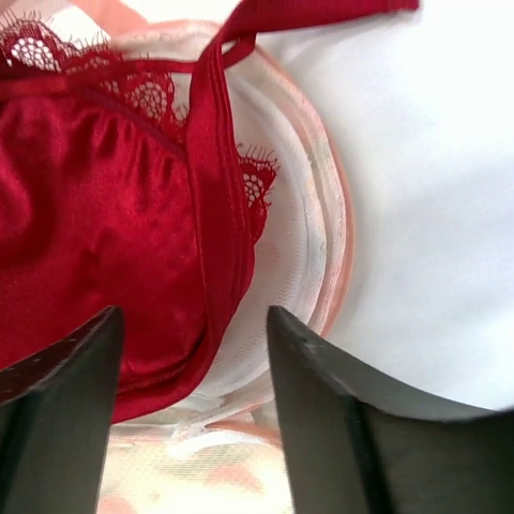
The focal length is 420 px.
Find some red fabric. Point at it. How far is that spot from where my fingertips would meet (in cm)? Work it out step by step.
Where the fingertips would meet: at (193, 317), depth ≈ 14.9 cm
Red fabric: at (72, 197), depth ≈ 17.4 cm
Ahead = object depth - fingertip depth = 17.4 - 14.9 = 2.5 cm
Right of the fingertips ≈ -5.1 cm
Down from the fingertips ≈ -4.6 cm
Distance = √(ahead² + right² + down²) = √(2.5² + (-5.1)² + (-4.6)²) = 7.3 cm
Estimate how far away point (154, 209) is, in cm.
16.6
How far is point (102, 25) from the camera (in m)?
0.195
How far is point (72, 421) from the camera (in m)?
0.092
